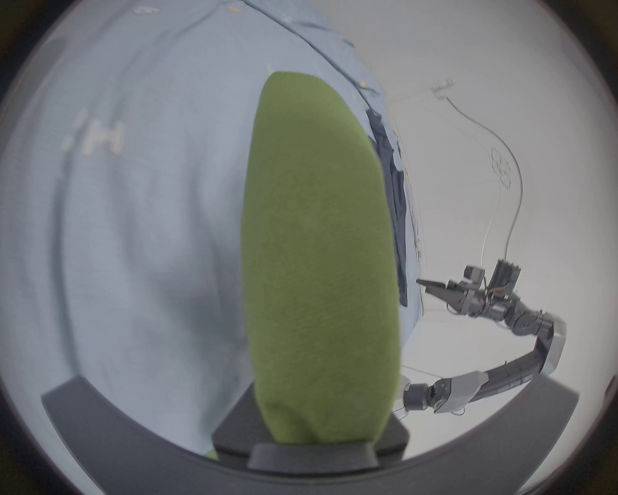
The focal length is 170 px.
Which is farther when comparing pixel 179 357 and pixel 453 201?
pixel 453 201

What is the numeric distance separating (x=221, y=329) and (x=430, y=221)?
38.79 inches

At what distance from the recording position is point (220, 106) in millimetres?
120

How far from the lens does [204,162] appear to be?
0.112 meters

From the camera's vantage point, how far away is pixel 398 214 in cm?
52.0

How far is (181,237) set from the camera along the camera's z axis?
9.9cm

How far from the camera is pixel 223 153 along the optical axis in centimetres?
12.5

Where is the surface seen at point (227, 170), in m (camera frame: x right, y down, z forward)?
(-0.071, -0.067, 0.128)

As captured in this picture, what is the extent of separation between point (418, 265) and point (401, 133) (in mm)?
836

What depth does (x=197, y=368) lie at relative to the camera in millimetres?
91

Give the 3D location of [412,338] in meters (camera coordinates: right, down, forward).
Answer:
(0.483, 0.425, 0.638)

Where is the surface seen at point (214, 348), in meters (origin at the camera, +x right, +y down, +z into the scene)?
(-0.072, 0.077, 0.104)

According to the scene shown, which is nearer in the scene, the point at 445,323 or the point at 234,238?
the point at 234,238

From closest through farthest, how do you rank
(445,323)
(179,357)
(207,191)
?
1. (179,357)
2. (207,191)
3. (445,323)

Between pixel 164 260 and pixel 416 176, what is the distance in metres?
1.107

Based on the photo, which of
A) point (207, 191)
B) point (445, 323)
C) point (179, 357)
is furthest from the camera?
point (445, 323)

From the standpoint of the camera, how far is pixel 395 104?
869 millimetres

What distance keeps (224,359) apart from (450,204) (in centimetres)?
102.7

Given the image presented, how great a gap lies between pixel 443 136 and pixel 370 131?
2.112 feet

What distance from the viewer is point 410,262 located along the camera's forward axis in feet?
2.063

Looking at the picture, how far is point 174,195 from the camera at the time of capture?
0.096 meters

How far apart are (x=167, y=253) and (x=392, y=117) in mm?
1387

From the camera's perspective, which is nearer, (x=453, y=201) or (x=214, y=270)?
(x=214, y=270)
